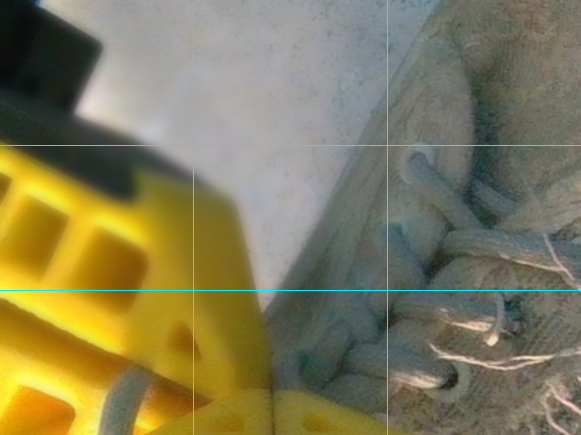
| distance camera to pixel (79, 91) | 0.148 metres |
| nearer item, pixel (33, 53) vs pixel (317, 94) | Pixel (33, 53) |
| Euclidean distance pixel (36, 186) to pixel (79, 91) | 0.063 metres |
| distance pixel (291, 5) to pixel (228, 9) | 0.051 metres |
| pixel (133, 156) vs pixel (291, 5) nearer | Pixel (133, 156) |
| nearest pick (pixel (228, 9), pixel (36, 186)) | Pixel (36, 186) |
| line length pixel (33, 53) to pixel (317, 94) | 0.123 metres |
